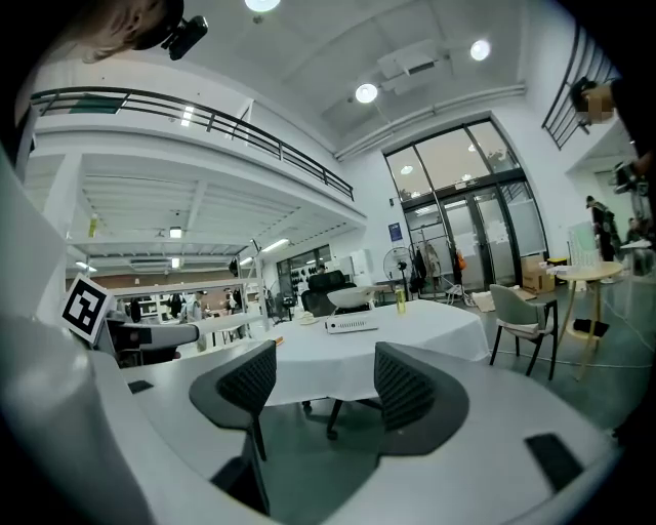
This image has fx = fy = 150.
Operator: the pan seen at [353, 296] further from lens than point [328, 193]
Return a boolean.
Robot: false
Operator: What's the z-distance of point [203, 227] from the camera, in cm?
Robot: Roughly 285.6cm.
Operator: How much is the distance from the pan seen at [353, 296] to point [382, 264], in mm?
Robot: Around 3444mm, point to point.
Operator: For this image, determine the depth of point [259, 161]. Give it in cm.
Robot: About 170.0cm.
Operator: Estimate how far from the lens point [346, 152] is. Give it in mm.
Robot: Its depth is about 4119mm.
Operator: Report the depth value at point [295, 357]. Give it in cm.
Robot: Looks like 56.4cm.
